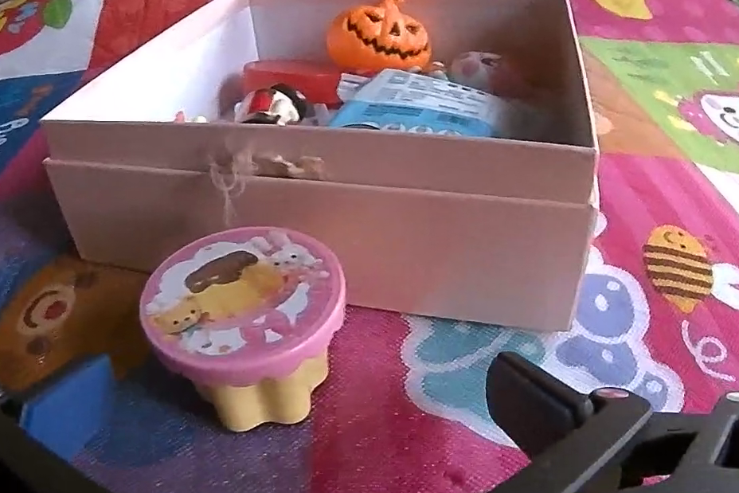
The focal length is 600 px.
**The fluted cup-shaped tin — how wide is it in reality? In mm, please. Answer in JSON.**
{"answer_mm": 54}

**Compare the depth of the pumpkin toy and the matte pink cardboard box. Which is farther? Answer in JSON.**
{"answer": "pumpkin toy"}

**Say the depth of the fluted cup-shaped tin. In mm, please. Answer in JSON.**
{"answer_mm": 145}

